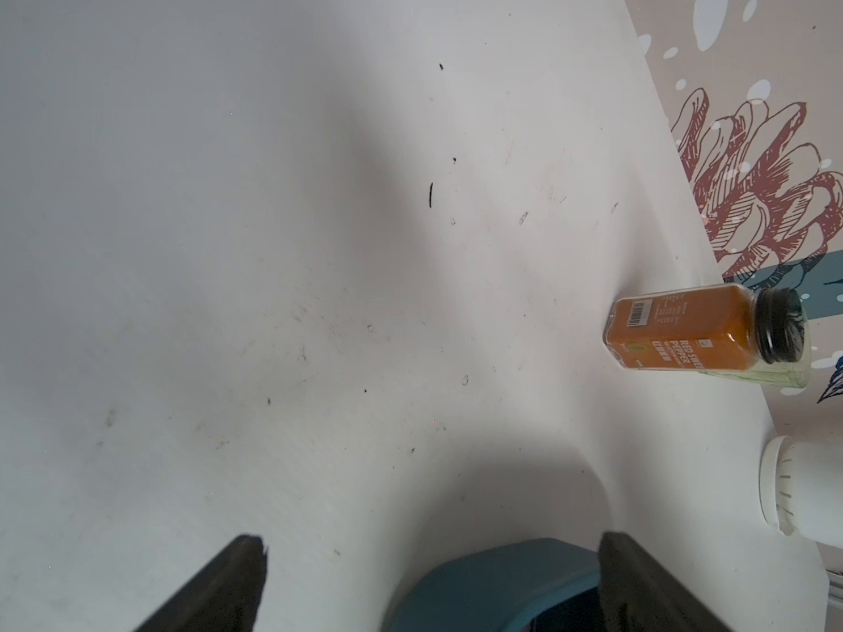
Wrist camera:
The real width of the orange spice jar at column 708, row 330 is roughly 5.3 centimetres.
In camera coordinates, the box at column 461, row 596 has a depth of 16.1 centimetres.
